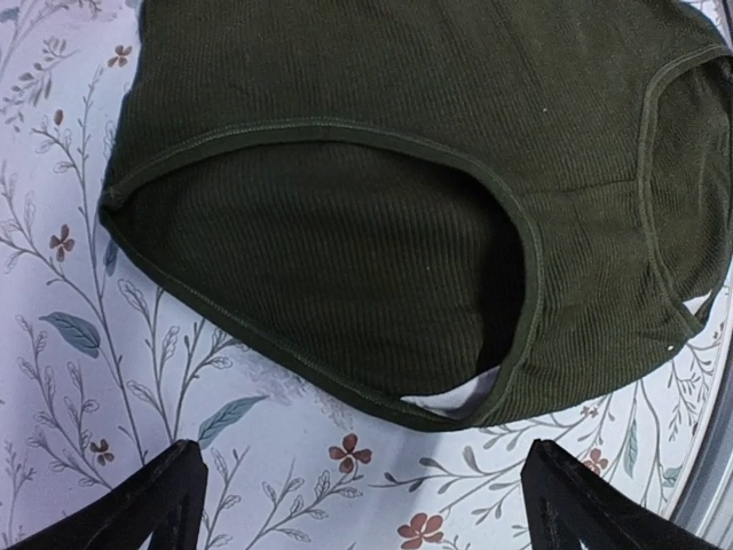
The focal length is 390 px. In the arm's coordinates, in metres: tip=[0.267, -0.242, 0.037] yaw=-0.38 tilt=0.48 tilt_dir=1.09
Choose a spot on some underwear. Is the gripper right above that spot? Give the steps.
Underwear: at (389, 195)
Going straight down, the gripper lands at: (359, 421)
Error right in the picture ≈ 0.009 m
Error up in the picture ≈ 0.077 m
Picture right, in the arm's axes = (cos(yaw), sin(yaw)) = (cos(-0.38), sin(-0.38)) = (0.929, -0.371)
Picture up, in the arm's axes = (-sin(yaw), cos(yaw)) = (0.371, 0.929)
Move = error right × picture right + error up × picture up = 0.009 × (0.929, -0.371) + 0.077 × (0.371, 0.929) = (0.037, 0.068) m
Goal = tip + move = (0.267, -0.242) + (0.037, 0.068) = (0.304, -0.174) m
Length of the move = √(0.037² + 0.068²) = 0.077 m
Lined up (within 0.02 m)? 0.077 ≥ 0.02, so no
